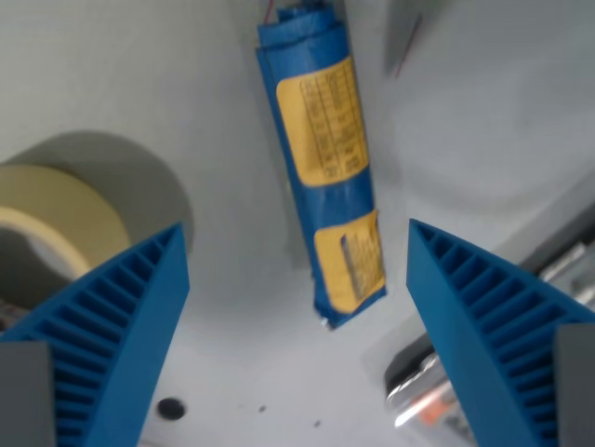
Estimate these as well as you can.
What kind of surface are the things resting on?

They are on a smooth, pale grey surface with a few dark specks and spots.

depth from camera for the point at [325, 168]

24.9 centimetres

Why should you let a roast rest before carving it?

Resting lets the juices settle back into the meat, so less runs out when you cut it.

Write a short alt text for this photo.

A blue wrapped bundle with yellow labels lies on a pale grey surface between two blue gripper fingers.

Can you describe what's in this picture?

A long blue package with two yellow labels sits on a grey surface, with a roll of cream-coloured tape at the left, a partly visible clear and dark object at the lower right, and ribbed blue gripper fingers at the bottom corners.

